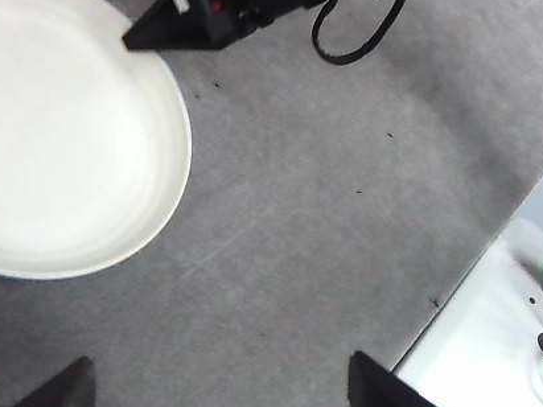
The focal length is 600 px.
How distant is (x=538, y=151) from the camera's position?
2.076 ft

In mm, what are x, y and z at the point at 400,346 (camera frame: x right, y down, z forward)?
(94, 105, 444)

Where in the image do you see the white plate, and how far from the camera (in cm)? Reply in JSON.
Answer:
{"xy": [3, 122], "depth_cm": 38.5}

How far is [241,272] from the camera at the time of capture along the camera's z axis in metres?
0.422

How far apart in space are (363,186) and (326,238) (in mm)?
68

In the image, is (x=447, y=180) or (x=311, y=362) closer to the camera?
(x=311, y=362)

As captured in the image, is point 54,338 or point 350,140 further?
point 350,140

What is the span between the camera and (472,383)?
453 millimetres

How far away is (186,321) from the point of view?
387 millimetres

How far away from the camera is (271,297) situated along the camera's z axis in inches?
16.62

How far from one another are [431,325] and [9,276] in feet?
1.005

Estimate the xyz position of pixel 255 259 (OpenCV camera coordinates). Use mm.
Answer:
(-11, 41, 433)

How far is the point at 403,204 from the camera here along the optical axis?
52.0cm

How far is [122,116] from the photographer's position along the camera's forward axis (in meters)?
0.435

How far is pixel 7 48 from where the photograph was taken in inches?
16.09

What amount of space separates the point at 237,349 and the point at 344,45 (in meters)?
0.335

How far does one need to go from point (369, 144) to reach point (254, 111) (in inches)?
4.32

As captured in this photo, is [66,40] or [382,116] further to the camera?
[382,116]
